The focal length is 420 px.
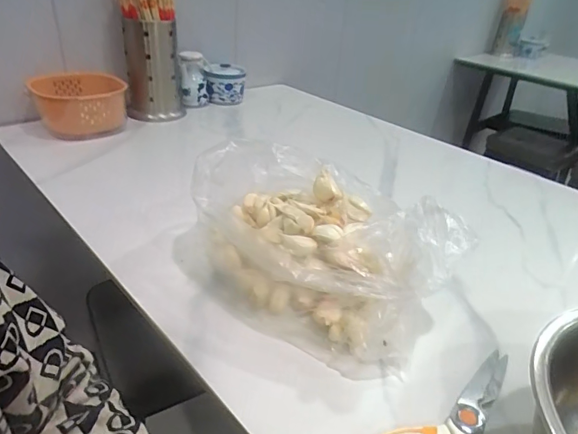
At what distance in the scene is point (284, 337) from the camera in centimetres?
38.4

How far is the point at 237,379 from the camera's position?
13.40 inches

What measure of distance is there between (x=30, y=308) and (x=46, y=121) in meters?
0.522

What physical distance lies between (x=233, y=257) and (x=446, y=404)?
22.9 cm

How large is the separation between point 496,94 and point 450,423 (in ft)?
5.381

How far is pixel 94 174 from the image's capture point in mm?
636

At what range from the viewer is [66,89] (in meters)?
0.744

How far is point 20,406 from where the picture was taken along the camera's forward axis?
24.2 cm

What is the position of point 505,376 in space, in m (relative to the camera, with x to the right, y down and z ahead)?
(0.184, 0.135, 0.354)

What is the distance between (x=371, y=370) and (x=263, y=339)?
0.099 metres

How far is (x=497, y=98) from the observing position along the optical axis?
1.691m

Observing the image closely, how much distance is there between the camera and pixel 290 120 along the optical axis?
3.310 feet

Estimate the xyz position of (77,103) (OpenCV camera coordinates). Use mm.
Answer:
(-343, -183, 674)

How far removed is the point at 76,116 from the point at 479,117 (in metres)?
1.662

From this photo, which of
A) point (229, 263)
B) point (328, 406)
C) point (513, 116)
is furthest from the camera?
point (513, 116)

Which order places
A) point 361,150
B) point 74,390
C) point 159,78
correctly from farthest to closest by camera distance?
point 361,150, point 159,78, point 74,390

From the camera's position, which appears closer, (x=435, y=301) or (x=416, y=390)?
(x=416, y=390)

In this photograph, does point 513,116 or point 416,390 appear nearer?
point 416,390

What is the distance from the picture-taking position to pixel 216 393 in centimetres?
32.7

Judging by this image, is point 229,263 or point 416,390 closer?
point 416,390

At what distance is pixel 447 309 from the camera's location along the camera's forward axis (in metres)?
0.427

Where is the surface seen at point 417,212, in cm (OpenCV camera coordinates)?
(11.7, -0.4, 38.0)

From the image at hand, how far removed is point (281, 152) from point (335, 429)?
278 millimetres
